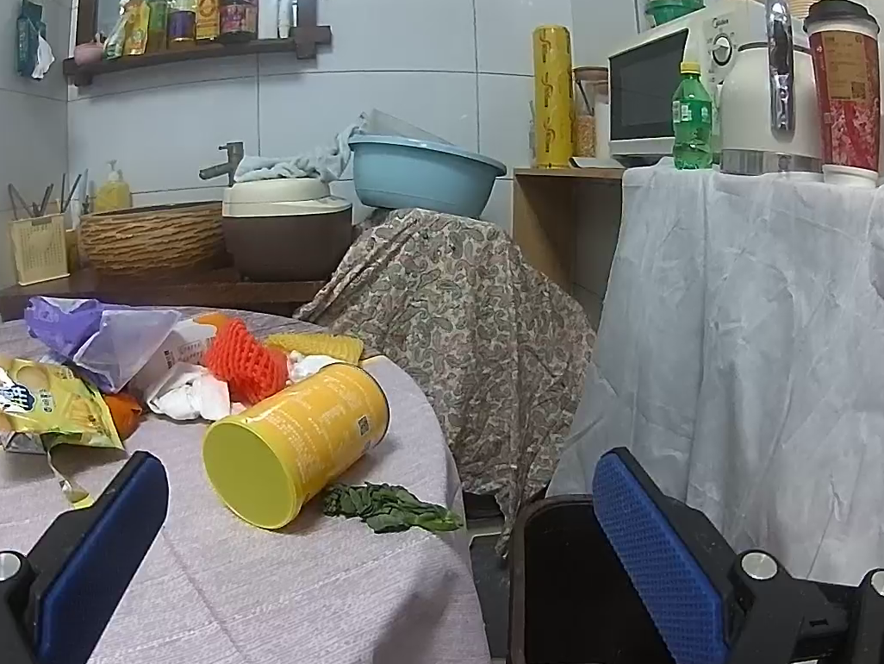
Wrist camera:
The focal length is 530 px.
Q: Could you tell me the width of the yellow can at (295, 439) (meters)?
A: 0.062 m
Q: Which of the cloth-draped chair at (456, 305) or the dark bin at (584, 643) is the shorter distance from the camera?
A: The dark bin
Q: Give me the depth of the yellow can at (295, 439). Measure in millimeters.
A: 281 mm
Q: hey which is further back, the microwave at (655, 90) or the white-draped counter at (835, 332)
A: The microwave
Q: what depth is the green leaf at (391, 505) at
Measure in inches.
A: 11.7 in
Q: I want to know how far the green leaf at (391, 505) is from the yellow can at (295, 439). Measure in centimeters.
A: 7.1 cm
